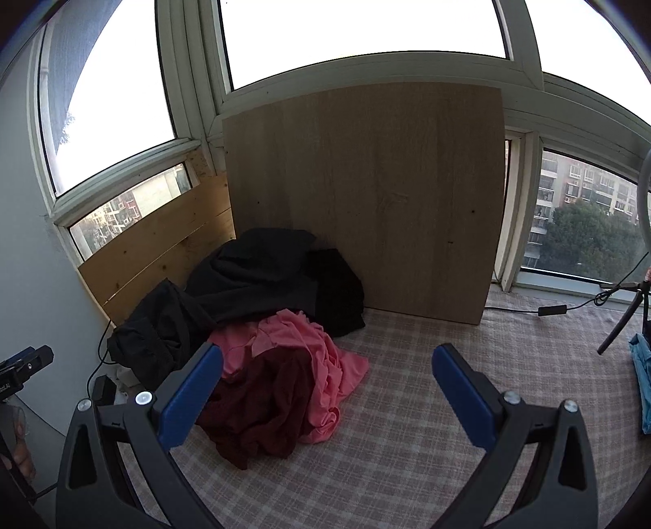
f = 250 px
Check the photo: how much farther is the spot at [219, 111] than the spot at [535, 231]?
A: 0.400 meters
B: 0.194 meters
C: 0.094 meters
C: 0.094 meters
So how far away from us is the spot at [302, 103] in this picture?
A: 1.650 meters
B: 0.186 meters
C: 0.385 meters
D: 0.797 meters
C: 0.385 meters
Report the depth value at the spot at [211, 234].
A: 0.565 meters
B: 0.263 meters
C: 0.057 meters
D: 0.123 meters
A: 0.565 meters
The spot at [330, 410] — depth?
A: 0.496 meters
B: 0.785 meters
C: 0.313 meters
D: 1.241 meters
C: 0.313 meters
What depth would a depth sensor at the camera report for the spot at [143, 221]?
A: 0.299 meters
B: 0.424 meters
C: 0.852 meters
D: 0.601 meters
B: 0.424 meters
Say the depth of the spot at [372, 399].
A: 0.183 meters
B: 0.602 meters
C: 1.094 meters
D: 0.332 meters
D: 0.332 meters
